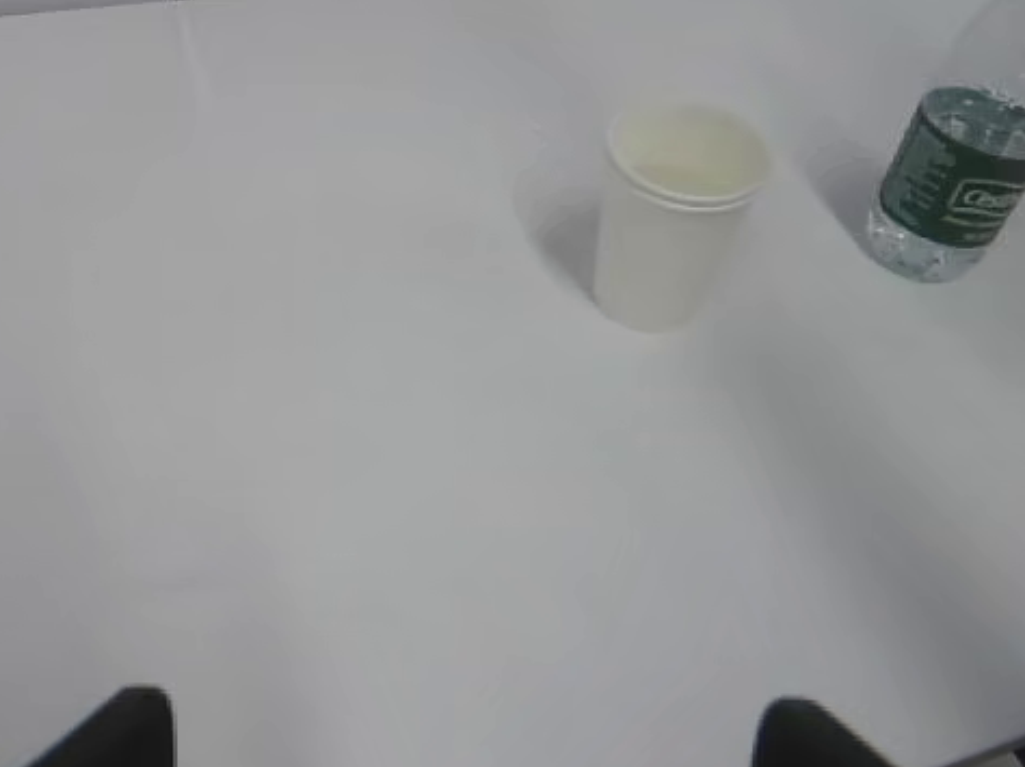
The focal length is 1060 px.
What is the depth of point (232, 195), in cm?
52.7
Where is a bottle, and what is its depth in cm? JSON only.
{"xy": [995, 109], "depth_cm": 45.1}
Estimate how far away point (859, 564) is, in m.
0.412
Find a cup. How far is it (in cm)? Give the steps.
Location: (686, 167)
Edges: (672, 329), (694, 106)
Size in the image = √((694 - 672)² + (329 - 106)²) = 224 px
True size ≈ 9.5 cm
Distance from the camera = focal length · true size / size in the image = 1060 · 9.5 / 224 = 45.0 cm
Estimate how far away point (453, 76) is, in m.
0.605
